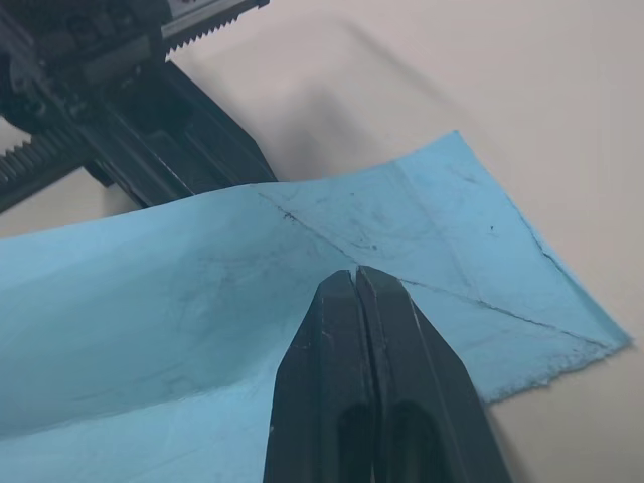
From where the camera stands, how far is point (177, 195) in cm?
9.7

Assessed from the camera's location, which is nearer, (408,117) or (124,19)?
(124,19)

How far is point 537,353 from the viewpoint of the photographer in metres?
0.09

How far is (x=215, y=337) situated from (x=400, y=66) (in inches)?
5.36

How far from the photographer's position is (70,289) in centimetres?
10.2

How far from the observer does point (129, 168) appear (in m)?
0.10

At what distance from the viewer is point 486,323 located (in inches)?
3.73

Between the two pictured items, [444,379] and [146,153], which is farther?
[146,153]

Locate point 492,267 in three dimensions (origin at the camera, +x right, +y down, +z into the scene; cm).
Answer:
(4.5, 0.8, 10.4)

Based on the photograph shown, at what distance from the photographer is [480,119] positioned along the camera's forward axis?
140mm

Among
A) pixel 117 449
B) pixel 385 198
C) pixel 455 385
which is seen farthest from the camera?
pixel 385 198

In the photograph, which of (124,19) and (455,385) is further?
(124,19)

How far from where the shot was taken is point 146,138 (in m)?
0.10

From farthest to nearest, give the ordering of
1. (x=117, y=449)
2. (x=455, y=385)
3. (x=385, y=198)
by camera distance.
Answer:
(x=385, y=198) > (x=117, y=449) > (x=455, y=385)

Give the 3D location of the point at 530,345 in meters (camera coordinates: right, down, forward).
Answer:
(0.048, 0.025, 0.090)

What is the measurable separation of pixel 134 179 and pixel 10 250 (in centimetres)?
4.6

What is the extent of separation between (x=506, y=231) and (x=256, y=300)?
72 millimetres

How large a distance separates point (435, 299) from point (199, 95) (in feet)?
0.29

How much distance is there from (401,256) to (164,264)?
6.3 cm

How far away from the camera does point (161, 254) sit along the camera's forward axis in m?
0.10

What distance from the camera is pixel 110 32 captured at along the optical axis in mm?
96

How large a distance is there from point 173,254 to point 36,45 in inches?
2.21

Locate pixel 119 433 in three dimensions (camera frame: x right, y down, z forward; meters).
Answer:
(-0.047, 0.045, 0.089)
